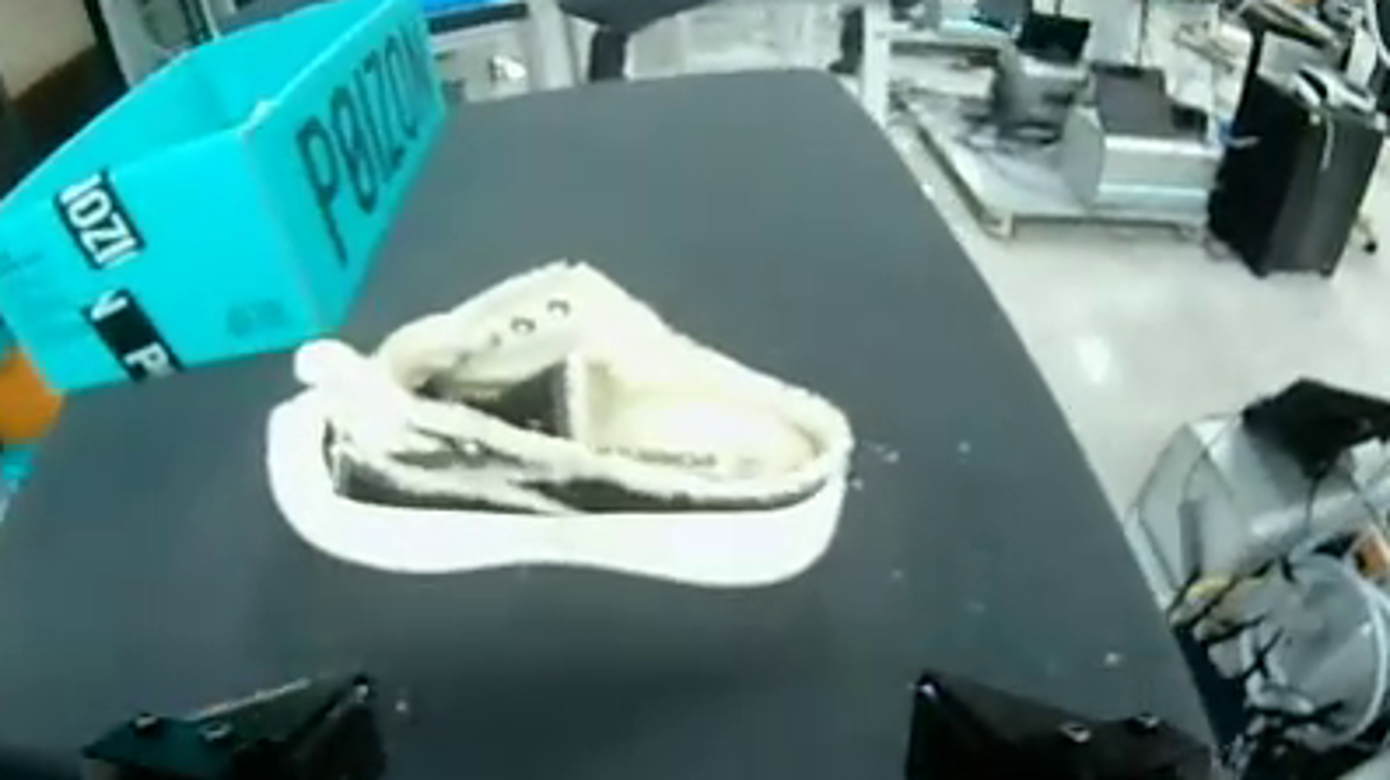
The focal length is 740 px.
<question>Wider than 9 inches? I mean the shoe. Format: JSON</question>
<answer>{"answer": false}</answer>
<question>between the teal shoebox at 211,218 and the shoe which is further from camera
Format: JSON</question>
<answer>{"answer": "teal shoebox"}</answer>
